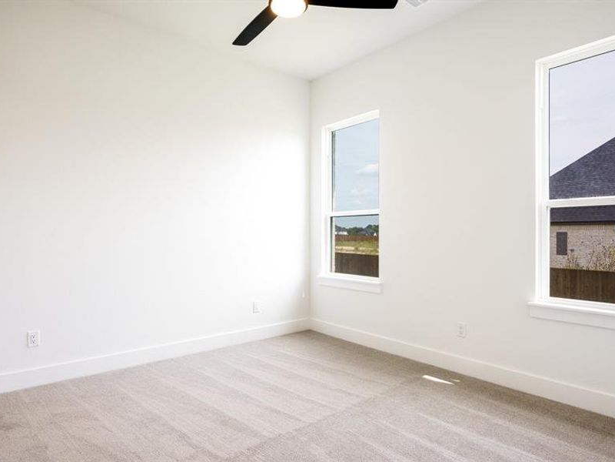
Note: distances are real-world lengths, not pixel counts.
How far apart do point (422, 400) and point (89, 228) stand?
2909 mm

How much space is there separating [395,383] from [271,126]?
2.97m

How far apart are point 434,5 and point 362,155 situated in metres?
1.60

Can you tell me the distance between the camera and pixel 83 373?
133 inches

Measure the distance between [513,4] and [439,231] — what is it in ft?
5.98

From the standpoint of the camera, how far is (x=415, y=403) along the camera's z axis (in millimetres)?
2832

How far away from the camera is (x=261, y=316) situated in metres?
4.55

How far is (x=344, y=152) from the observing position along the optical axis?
15.6ft

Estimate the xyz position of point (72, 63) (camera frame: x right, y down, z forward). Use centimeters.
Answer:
(-188, -134, 335)

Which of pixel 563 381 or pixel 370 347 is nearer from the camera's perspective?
pixel 563 381

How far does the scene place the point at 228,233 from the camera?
169 inches

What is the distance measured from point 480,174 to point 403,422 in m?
1.95

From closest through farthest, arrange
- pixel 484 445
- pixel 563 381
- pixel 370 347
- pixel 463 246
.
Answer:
1. pixel 484 445
2. pixel 563 381
3. pixel 463 246
4. pixel 370 347

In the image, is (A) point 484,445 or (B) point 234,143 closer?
(A) point 484,445

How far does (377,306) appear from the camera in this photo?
415cm

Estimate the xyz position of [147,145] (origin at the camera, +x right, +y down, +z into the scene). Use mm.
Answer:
(-1428, -768, 3740)

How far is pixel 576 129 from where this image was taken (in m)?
2.87

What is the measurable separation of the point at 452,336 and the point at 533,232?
109 centimetres

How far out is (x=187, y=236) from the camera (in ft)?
13.1

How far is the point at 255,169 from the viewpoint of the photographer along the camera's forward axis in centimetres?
451

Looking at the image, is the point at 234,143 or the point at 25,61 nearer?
the point at 25,61

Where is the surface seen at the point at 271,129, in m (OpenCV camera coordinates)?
(-0.40, -1.13, 4.66)

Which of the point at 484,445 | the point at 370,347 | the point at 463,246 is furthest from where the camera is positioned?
the point at 370,347
